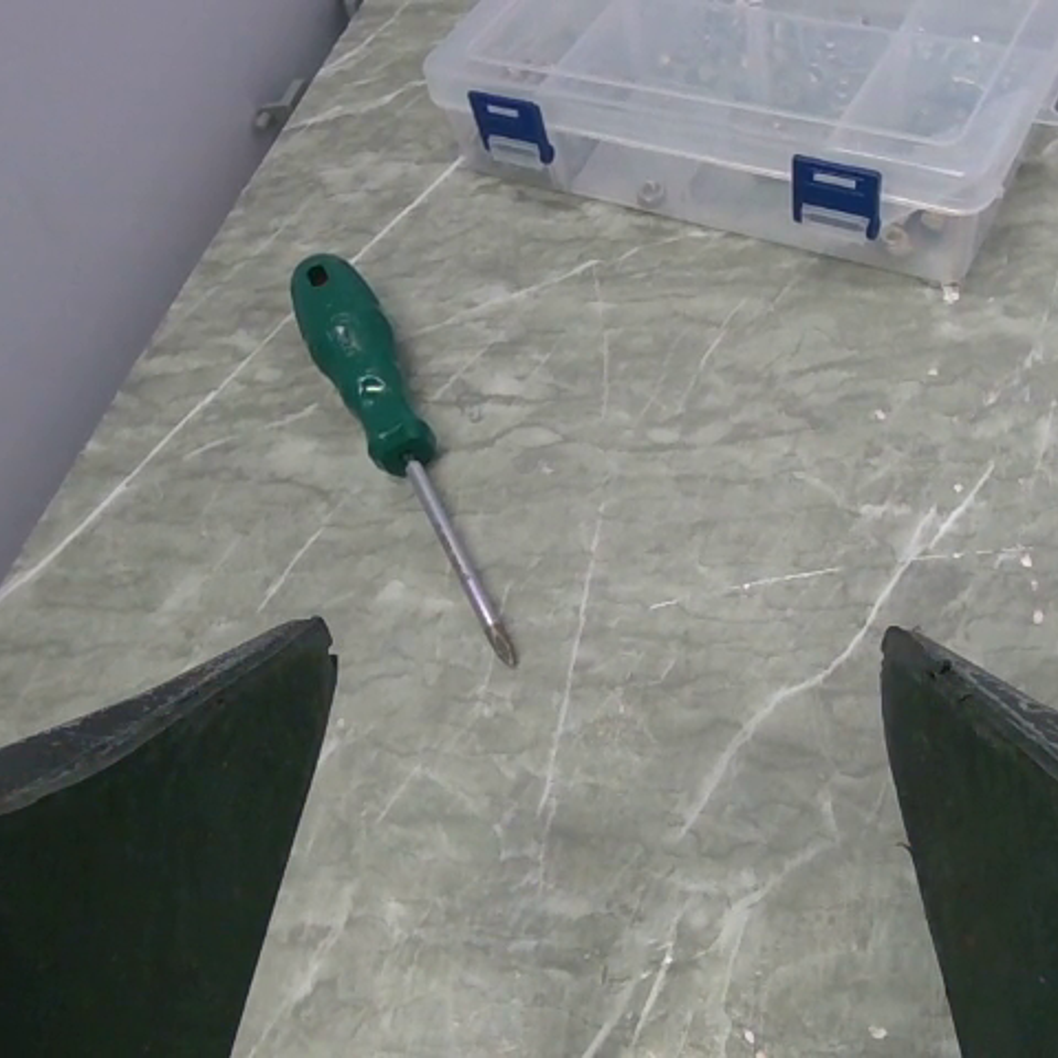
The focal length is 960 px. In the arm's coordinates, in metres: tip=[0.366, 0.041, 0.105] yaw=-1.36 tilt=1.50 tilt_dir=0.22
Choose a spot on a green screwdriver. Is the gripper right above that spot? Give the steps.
Green screwdriver: pixel (349, 336)
Where the gripper would land: (671, 830)
Error right in the image ≈ -0.095 m
Error up in the image ≈ 0.147 m
Image right, in the arm's axes = (cos(yaw), sin(yaw)) = (cos(-1.36), sin(-1.36)) = (0.209, -0.978)
Image up, in the arm's axes = (-sin(yaw), cos(yaw)) = (0.978, 0.209)
Move = error right · image right + error up · image up = -0.095 · (0.209, -0.978) + 0.147 · (0.978, 0.209) = (0.124, 0.124) m
Target = tip + move = (0.366, 0.041) + (0.124, 0.124) = (0.490, 0.165) m
Length of the move = √(0.124² + 0.124²) = 0.175 m
Lined up (within 0.02 m)? 0.175 ≥ 0.02, so no
